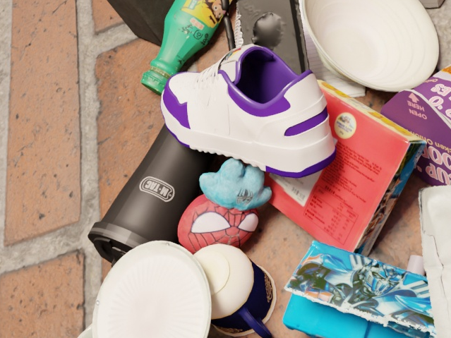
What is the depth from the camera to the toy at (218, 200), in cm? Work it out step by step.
Edge pixels: (236, 159), (192, 253)
Actual size across the view ≈ 11.6 cm
Size in the image = √((236 − 192)² + (253 − 159)²) = 104 px
Focal length ≈ 650 px
Distance from the camera = focal length × actual size ÷ size in the image = 650 × 11.6 ÷ 104 = 72.5 cm
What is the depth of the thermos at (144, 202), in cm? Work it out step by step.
Edge pixels: (194, 149), (113, 263)
Actual size across the view ≈ 16.8 cm
Size in the image = √((194 − 113)² + (263 − 149)²) = 140 px
Distance from the camera = focal length × actual size ÷ size in the image = 650 × 16.8 ÷ 140 = 78.0 cm
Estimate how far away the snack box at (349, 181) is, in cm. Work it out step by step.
Edge pixels: (378, 112), (312, 236)
Actual size across the view ≈ 14.9 cm
Size in the image = √((378 − 312)² + (236 − 112)²) = 140 px
Distance from the camera = focal length × actual size ÷ size in the image = 650 × 14.9 ÷ 140 = 69.2 cm
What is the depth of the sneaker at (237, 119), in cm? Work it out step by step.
Edge pixels: (162, 91), (335, 142)
Actual size across the view ≈ 18.8 cm
Size in the image = √((335 − 162)² + (142 − 91)²) = 180 px
Distance from the camera = focal length × actual size ÷ size in the image = 650 × 18.8 ÷ 180 = 67.9 cm
